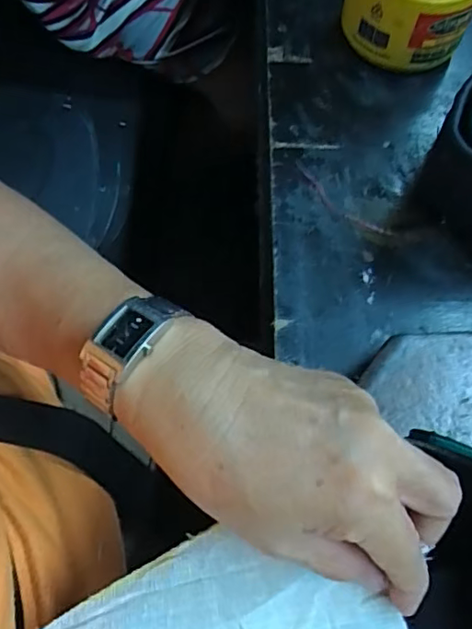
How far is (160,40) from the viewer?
2.056 ft

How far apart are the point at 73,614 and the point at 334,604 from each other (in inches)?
4.44

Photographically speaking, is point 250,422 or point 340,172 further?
point 340,172

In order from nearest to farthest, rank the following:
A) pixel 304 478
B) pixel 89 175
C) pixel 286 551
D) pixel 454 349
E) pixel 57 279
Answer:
pixel 304 478 → pixel 286 551 → pixel 57 279 → pixel 454 349 → pixel 89 175

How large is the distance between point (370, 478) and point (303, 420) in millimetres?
31

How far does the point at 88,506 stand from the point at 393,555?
189mm

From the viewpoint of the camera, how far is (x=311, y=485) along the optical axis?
19.6 centimetres

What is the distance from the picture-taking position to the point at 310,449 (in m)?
0.201

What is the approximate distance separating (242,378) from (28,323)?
0.338 ft

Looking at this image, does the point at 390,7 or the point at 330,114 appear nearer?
the point at 390,7

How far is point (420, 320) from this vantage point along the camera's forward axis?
32.8 cm

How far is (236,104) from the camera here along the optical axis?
667mm

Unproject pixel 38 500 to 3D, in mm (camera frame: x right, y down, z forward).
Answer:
(-104, 97, 306)

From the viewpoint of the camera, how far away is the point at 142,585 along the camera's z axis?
0.253 m

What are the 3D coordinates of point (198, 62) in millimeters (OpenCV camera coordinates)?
(-45, -301, 638)

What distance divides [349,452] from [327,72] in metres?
0.308

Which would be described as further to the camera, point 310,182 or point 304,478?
point 310,182

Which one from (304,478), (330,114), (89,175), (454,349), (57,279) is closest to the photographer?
(304,478)

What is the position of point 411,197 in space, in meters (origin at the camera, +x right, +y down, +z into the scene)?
(0.120, -0.079, 0.363)

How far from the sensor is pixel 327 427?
0.206m

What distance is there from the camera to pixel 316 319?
13.03 inches

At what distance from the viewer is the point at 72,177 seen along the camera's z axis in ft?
1.816

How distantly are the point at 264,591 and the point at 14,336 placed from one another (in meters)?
0.158
